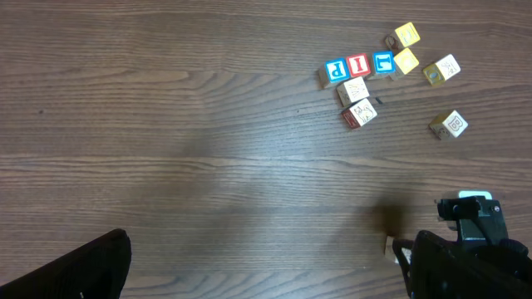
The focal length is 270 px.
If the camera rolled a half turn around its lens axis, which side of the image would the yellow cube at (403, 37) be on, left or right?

left

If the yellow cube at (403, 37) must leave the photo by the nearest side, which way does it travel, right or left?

right

